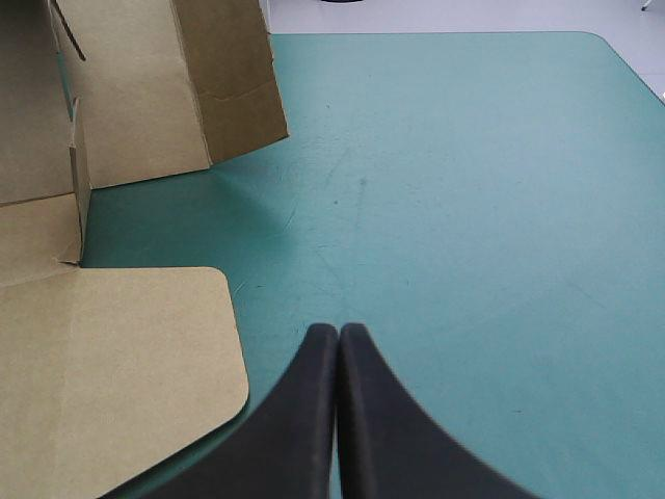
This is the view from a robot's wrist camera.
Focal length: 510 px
Operator: Depth to point [157, 442], please.
(A) 26.6 centimetres (B) 16.6 centimetres
Robot: A
Operator: How far does the camera sit from point [187, 156]?
(A) 101.2 centimetres (B) 46.5 centimetres (C) 21.3 centimetres
Robot: B
Operator: Please report the distance between the lens and point [601, 145].
(A) 48.3 centimetres (B) 30.6 centimetres
Robot: A
